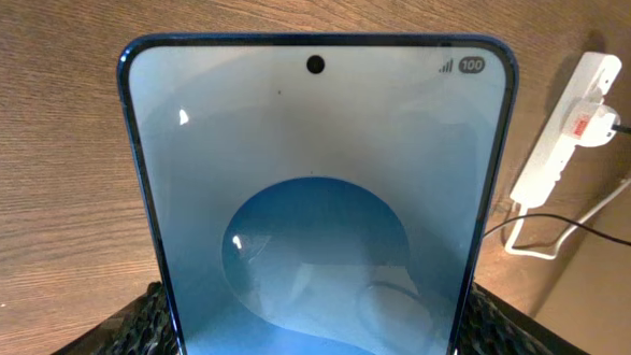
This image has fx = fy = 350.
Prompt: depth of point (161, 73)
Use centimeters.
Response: Maybe 6.6 centimeters.

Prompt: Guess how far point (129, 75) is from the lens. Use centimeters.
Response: The depth is 6.6 centimeters.

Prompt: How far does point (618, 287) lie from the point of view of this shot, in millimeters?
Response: Roughly 609 millimeters.

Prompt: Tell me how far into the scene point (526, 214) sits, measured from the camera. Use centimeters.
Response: Its depth is about 53.1 centimeters.

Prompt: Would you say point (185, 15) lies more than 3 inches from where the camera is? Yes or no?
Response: yes

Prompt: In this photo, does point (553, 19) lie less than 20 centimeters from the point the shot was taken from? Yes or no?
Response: no

